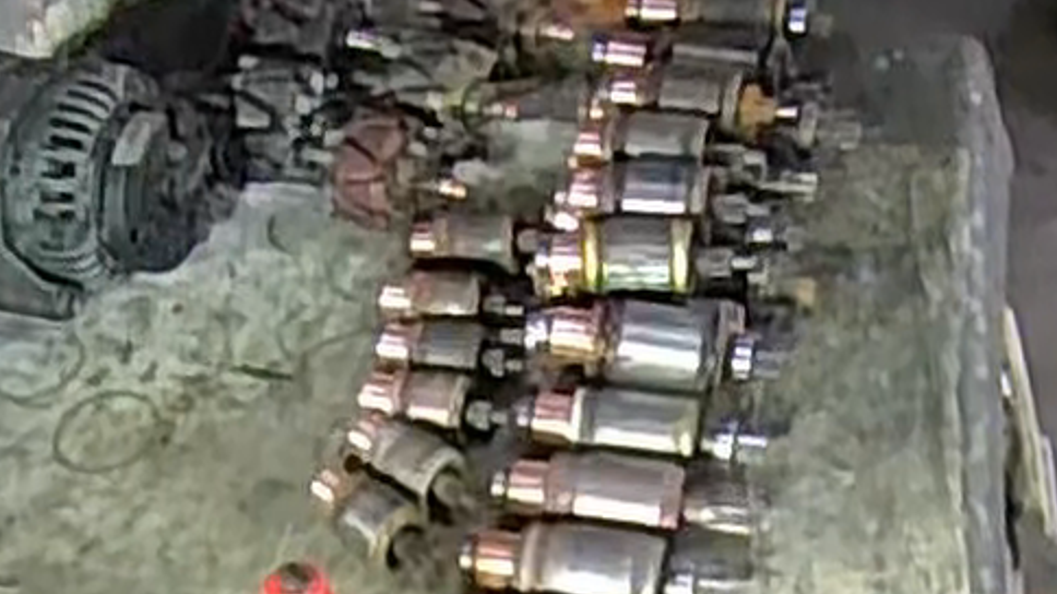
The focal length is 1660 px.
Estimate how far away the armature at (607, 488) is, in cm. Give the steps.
Endpoints: (492, 476), (759, 506)
Real span ≈ 15.9 cm
Span in pixels = sqrt((759 - 492)^2 + (506 - 476)^2) = 269 px
Distance from the camera = focal length * real span / span in pixels = 1660 * 15.9 / 269 = 98.1 cm
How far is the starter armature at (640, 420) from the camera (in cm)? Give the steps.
Endpoints: (511, 410), (770, 437)
Real span ≈ 16.1 cm
Span in pixels = sqrt((770 - 511)^2 + (437 - 410)^2) = 260 px
Distance from the camera = focal length * real span / span in pixels = 1660 * 16.1 / 260 = 102.8 cm
